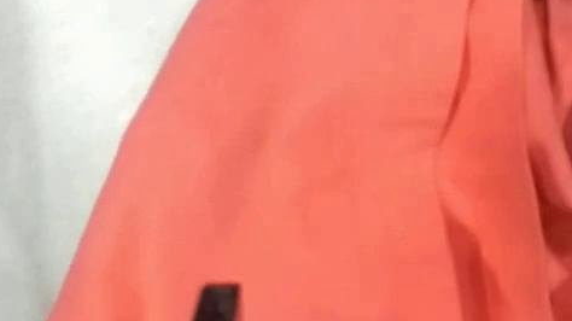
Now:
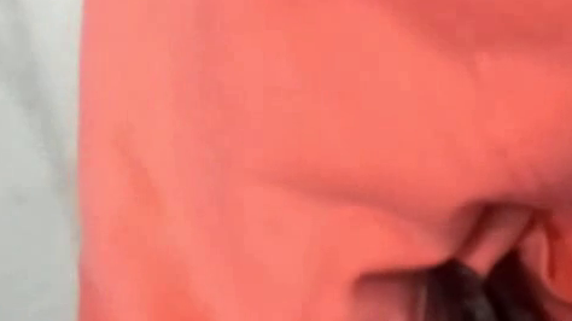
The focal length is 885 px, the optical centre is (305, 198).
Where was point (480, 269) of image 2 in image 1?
moved
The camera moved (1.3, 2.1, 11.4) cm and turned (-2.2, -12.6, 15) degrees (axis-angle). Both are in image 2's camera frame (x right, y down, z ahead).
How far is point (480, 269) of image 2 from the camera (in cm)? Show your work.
Match in image 1: it moved, so can't triangulate
Estimated depth: about 15.7 cm
